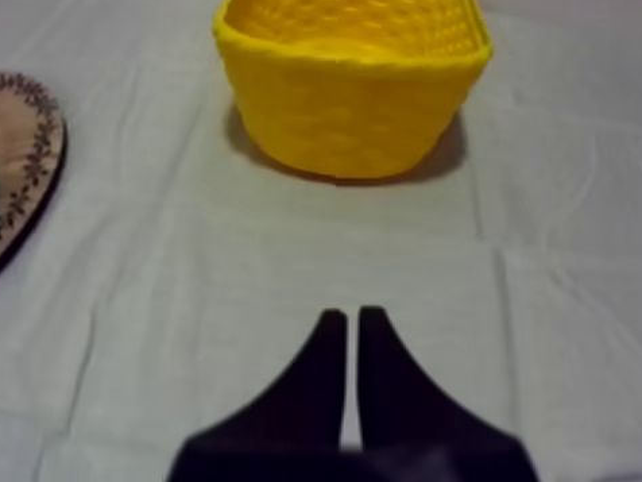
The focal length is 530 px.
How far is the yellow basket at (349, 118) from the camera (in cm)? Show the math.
True size ~ 15.4 cm
Edges: (228, 76), (478, 76)
Size in pixels = 478 - 228 = 250 px
Depth = focal length * true size / size in pixels = 530 * 15.4 / 250 = 32.6 cm
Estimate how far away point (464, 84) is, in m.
0.309
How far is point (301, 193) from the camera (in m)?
0.357
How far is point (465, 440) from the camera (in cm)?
7.3
